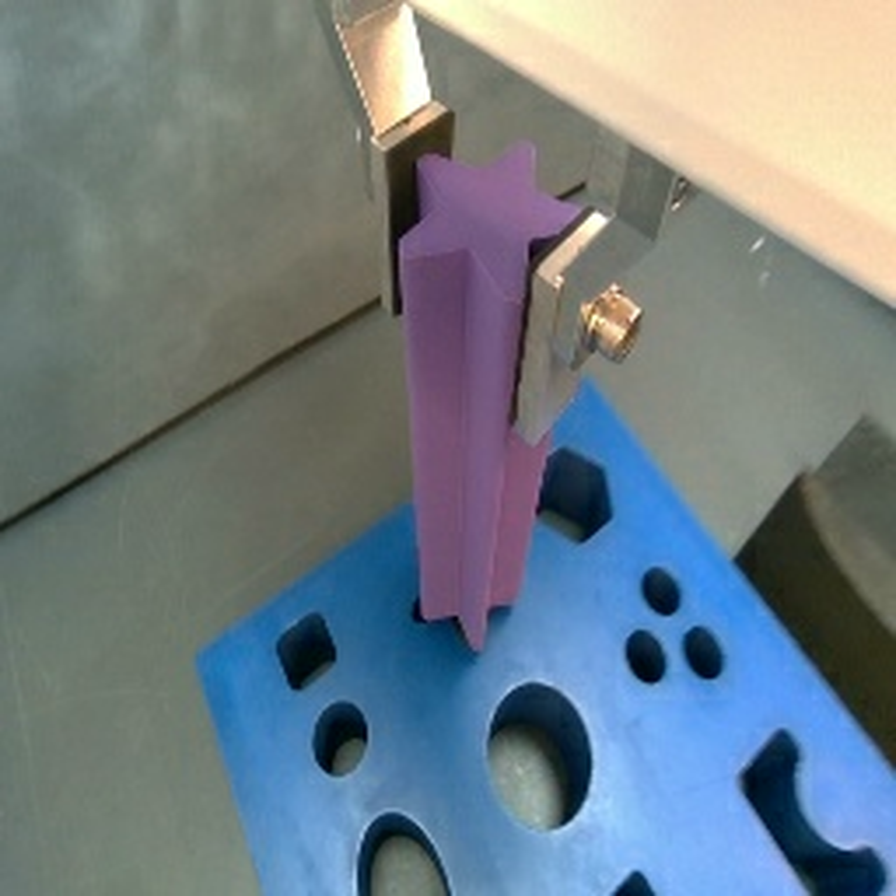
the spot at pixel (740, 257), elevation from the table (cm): 0.0
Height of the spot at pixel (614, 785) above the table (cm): 4.9
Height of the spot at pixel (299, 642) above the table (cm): 3.7
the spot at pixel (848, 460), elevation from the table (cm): 2.0
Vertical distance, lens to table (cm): 28.8
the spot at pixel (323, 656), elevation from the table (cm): 1.6
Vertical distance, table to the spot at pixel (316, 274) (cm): 2.6
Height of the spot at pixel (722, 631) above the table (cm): 4.9
